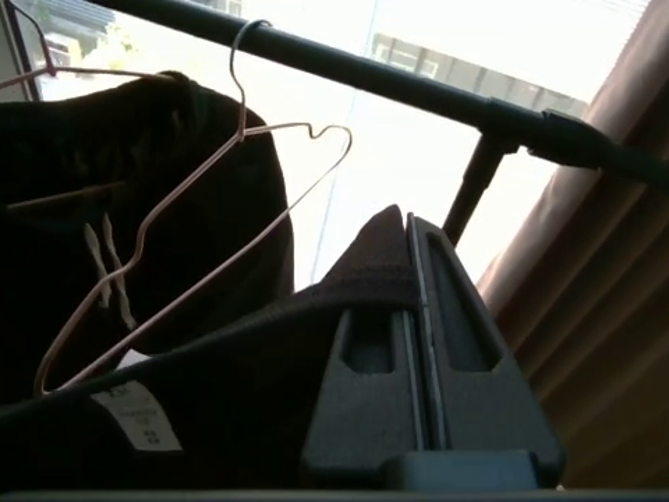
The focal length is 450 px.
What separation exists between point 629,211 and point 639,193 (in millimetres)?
39

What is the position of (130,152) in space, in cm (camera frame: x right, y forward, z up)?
(-21.4, 49.2, 10.4)

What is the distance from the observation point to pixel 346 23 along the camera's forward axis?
87.4 cm

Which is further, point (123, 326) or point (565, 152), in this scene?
point (123, 326)

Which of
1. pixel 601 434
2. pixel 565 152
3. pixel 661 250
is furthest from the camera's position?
pixel 601 434

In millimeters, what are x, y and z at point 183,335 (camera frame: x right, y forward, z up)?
(-220, 680, -123)

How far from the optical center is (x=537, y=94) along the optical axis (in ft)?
2.79

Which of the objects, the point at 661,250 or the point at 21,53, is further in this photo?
the point at 21,53

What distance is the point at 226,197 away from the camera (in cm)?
60.8

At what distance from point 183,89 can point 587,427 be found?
110.7cm

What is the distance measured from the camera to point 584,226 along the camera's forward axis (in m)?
0.72

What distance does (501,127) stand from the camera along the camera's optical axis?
1.002ft

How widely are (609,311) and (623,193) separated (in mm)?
233

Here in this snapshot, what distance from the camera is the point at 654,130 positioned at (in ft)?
2.14

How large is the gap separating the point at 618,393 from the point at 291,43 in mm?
993

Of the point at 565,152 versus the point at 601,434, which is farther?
the point at 601,434

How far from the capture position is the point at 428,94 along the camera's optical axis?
0.990 feet

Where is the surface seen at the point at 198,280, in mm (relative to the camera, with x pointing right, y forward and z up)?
(-193, 664, -42)

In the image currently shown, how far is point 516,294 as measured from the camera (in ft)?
2.72

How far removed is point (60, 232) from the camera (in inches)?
18.13

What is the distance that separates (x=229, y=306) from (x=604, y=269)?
2.054 feet

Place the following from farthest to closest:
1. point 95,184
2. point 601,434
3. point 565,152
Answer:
point 601,434 > point 95,184 > point 565,152

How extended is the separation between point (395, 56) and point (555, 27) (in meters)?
0.29
